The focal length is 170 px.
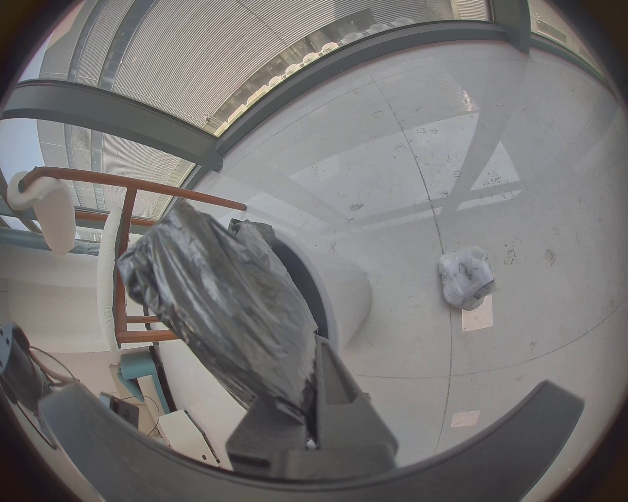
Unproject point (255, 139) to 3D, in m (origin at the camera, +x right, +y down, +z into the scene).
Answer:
(-0.252, -0.482, 0.626)

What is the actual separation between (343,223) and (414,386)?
16.02 inches

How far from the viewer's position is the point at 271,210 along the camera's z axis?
20.29 inches

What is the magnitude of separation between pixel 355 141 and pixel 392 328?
1.518ft

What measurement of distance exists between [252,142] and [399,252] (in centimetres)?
71.0

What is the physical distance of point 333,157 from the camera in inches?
16.70

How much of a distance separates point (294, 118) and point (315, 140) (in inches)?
6.84

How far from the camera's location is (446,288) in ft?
0.836

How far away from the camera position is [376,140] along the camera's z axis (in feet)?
1.197

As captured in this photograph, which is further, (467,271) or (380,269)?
(380,269)

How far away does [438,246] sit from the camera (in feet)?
0.950

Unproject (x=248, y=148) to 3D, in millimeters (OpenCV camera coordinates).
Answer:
(-285, -448, 641)

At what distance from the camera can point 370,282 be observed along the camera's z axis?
0.355m

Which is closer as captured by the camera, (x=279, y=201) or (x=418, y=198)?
(x=418, y=198)

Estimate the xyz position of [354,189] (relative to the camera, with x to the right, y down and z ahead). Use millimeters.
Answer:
(97, -152, 390)

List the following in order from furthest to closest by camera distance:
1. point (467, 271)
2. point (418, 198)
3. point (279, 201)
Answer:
1. point (279, 201)
2. point (418, 198)
3. point (467, 271)

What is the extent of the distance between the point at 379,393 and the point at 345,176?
529 mm

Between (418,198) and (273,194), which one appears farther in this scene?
(273,194)

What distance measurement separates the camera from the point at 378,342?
32.9 cm

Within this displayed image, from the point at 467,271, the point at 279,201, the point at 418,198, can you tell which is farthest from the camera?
the point at 279,201

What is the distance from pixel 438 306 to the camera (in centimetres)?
27.9

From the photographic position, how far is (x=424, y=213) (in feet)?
1.010

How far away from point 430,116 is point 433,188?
194 mm
